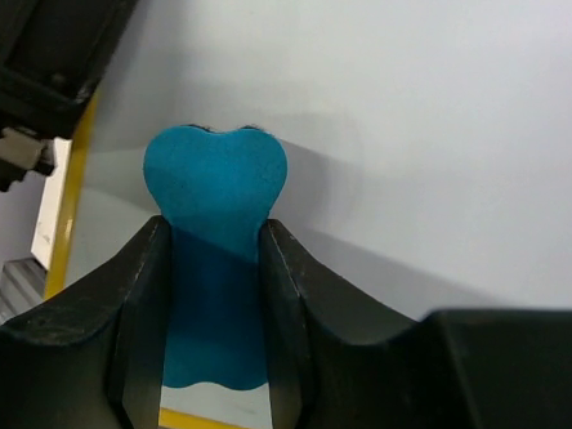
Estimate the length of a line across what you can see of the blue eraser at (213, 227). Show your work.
Real size ≈ 6.8 cm
Endpoints: (210, 381), (216, 132)
Size in the image = √((216 - 210)² + (381 - 132)²) = 249 px
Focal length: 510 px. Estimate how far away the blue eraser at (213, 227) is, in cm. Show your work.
Depth = focal length · real size / size in the image = 510 · 6.8 / 249 = 13.9 cm
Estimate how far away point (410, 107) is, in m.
0.154
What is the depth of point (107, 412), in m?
0.064
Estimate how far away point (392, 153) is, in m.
0.155
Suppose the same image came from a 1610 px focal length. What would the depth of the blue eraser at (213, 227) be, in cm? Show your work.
Depth = focal length · real size / size in the image = 1610 · 6.8 / 249 = 44.0 cm
